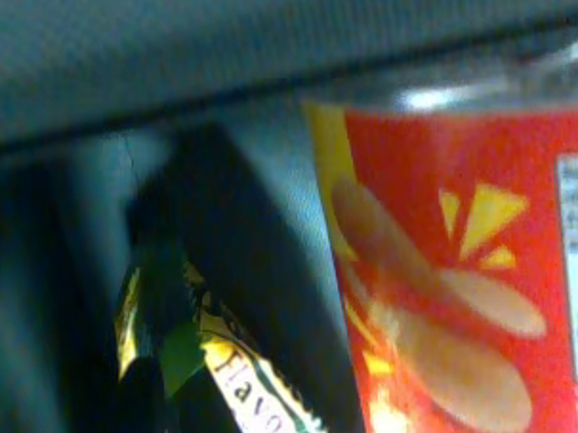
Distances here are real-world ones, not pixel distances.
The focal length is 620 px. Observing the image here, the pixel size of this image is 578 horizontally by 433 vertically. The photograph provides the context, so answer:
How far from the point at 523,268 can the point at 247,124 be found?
0.073 metres

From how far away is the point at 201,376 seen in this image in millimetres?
85

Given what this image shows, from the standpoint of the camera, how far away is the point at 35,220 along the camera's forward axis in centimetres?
11.3

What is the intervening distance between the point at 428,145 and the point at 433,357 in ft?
0.089

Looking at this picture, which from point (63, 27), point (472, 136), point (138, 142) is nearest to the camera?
point (63, 27)

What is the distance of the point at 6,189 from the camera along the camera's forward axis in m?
0.102

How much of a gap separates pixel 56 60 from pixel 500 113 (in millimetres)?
40

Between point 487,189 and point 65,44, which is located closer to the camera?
point 65,44

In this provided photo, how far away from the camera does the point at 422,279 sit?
75 mm

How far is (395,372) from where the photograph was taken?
0.086 meters

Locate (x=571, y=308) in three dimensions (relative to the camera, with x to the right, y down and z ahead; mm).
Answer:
(27, 9, 68)

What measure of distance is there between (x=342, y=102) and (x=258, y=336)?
0.084 metres

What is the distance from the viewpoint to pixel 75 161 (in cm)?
12.5

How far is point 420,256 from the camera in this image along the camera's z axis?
7.3cm

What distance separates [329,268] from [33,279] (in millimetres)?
63

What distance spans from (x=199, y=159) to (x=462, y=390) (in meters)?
0.073

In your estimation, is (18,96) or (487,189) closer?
(18,96)

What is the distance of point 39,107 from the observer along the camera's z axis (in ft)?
0.145

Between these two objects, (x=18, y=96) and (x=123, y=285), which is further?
(x=123, y=285)

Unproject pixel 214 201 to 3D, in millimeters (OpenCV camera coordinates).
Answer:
(-16, -3, 134)

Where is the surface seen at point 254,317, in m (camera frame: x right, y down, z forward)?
(-0.008, 0.023, 0.143)

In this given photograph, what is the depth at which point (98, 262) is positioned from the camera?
133 millimetres

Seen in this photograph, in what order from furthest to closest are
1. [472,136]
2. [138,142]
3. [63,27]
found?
[138,142] > [472,136] > [63,27]
